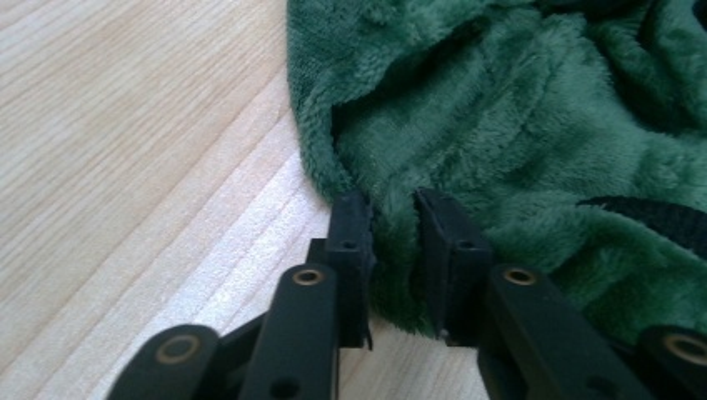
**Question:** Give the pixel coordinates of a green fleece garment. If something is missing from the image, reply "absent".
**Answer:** (517, 125)

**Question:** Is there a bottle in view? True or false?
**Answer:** False.

